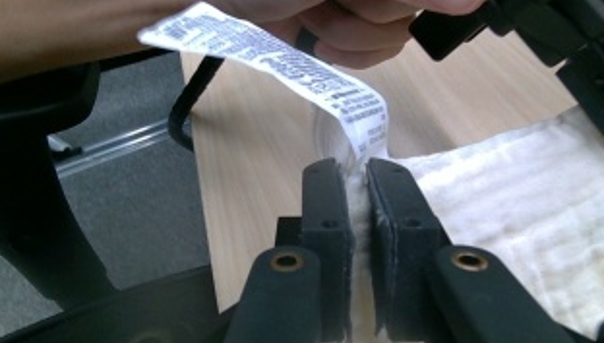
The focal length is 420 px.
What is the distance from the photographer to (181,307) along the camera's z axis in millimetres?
374

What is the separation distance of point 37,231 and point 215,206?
202 mm

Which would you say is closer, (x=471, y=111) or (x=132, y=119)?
(x=471, y=111)

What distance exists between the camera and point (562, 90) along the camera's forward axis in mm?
249

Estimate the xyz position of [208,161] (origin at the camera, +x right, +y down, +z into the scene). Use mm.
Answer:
(-59, -6, 268)

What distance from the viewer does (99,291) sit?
1.428 ft

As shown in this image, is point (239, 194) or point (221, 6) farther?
point (239, 194)

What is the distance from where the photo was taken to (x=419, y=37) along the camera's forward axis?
157mm

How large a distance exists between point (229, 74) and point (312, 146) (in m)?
0.10

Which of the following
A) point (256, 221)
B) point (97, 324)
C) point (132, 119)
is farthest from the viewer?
point (132, 119)

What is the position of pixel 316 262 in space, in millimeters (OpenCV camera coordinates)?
(2, 15, 69)

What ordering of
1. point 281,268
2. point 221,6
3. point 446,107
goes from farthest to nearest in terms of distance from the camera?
point 446,107 → point 221,6 → point 281,268

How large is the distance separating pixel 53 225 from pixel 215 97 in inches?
7.21

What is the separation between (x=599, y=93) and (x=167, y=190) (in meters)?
1.13

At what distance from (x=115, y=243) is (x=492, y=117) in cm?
104.6

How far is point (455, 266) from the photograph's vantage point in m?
0.07

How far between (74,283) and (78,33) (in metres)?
0.29

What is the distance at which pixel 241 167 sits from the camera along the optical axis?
0.850 feet

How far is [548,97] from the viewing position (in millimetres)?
247

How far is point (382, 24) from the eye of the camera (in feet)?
0.56

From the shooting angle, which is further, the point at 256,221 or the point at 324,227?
the point at 256,221

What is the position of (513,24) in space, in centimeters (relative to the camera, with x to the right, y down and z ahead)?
(6.7, -4.6, 12.9)

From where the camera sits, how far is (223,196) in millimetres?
247
